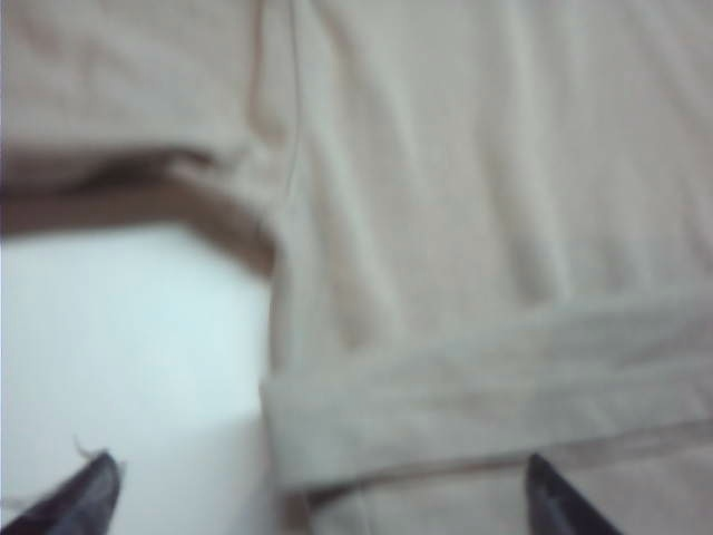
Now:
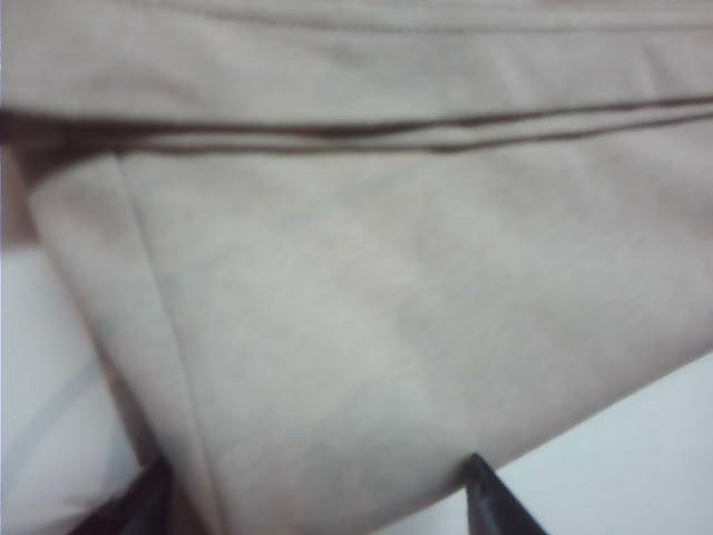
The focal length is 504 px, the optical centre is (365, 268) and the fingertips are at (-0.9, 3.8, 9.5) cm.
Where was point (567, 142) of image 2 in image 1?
[645, 453]
